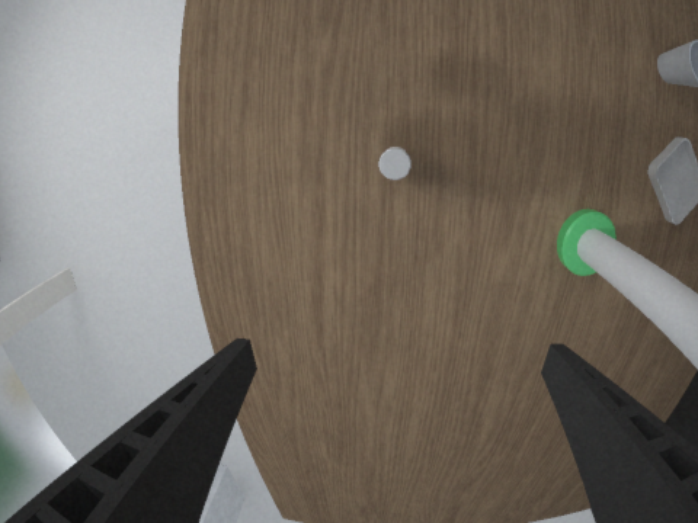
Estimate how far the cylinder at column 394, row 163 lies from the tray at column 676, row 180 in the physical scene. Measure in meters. 0.433 m.
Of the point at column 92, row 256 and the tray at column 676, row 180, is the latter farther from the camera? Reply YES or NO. NO.
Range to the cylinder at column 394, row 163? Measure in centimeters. 28.7 cm.
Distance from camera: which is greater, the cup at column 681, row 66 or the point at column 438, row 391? The point at column 438, row 391.
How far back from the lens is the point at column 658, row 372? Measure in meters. 0.404 m.
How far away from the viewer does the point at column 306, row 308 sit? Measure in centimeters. 44.6 cm.
